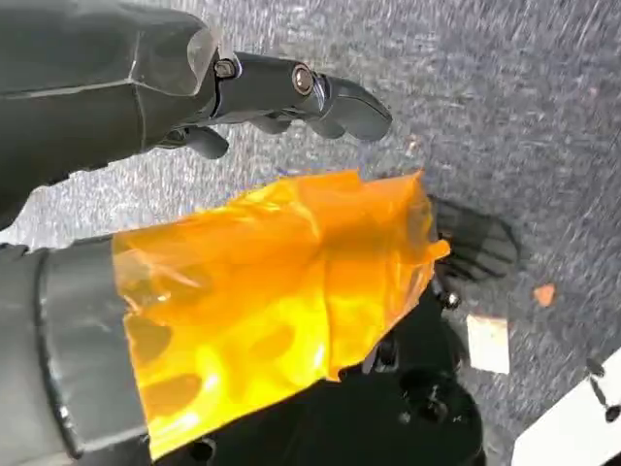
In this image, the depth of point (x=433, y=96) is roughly 23.4 inches.
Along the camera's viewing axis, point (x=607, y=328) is 22.1 inches out.
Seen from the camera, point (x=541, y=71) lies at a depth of 20.4 inches.
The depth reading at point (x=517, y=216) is 22.7 inches.
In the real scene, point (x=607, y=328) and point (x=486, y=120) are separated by 12.3 inches, point to point.
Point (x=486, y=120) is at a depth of 22.3 inches.
